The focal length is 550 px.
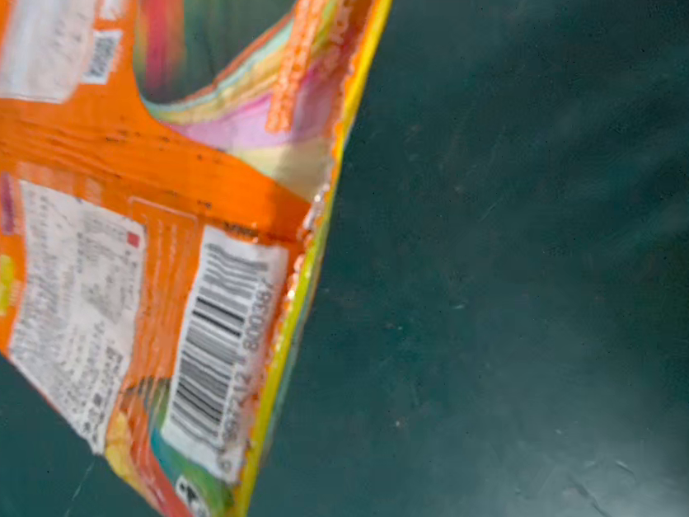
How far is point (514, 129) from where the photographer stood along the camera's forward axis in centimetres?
15.9

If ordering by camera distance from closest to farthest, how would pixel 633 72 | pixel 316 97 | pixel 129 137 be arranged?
pixel 316 97 < pixel 129 137 < pixel 633 72

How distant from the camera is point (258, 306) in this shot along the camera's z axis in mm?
87

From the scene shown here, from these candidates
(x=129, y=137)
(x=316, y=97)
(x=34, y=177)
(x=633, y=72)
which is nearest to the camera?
(x=316, y=97)

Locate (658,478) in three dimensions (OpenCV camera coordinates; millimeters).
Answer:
(78, 53, 164)

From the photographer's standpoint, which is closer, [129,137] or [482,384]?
[129,137]

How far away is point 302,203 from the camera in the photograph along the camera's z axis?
0.085 metres

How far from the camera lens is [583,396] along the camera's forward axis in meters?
0.163

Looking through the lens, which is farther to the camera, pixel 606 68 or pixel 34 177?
pixel 606 68

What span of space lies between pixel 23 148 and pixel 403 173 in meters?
0.104

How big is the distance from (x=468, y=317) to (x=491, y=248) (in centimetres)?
1.9

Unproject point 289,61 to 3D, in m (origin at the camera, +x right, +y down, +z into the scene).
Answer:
(-0.009, -0.029, 0.086)

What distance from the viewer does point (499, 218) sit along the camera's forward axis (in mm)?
161

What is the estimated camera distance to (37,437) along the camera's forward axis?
0.182 m

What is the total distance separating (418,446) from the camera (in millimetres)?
168

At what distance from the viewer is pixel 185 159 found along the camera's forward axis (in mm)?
98

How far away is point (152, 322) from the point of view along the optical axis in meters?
0.101

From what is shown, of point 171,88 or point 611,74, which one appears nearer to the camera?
point 171,88

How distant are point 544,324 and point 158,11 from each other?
0.122m

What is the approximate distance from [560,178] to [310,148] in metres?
0.096

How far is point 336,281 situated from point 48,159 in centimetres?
8.6

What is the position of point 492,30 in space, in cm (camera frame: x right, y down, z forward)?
(3.7, -5.6, 15.7)

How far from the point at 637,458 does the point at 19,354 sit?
0.164 m
